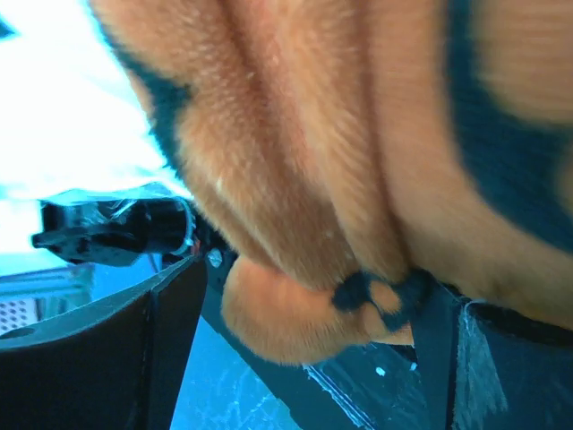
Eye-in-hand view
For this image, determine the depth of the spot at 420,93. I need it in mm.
78 millimeters.
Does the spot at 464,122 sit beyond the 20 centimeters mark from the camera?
No.
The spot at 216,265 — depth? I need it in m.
0.434 meters.
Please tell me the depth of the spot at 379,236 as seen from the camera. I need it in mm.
100 millimeters.
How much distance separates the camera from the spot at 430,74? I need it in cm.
7.6 centimeters.
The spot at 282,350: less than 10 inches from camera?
Yes.
